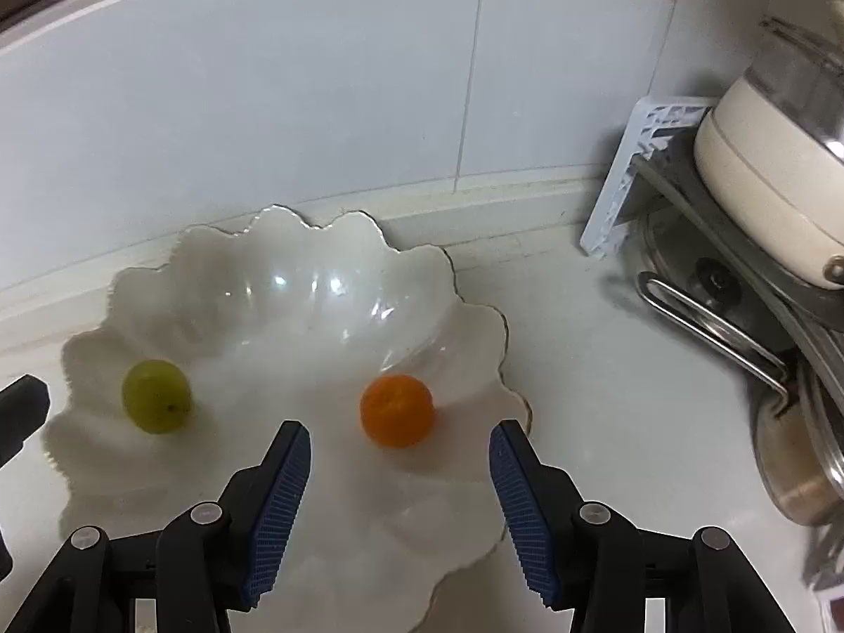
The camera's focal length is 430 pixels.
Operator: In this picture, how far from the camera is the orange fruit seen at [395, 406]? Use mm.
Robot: Around 243 mm.
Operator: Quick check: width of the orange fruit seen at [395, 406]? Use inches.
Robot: roughly 2 in
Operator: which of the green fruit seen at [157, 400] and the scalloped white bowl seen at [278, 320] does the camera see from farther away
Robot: Probably the scalloped white bowl.
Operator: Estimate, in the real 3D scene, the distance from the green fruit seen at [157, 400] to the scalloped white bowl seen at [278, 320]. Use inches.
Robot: Around 4 in, point to point.
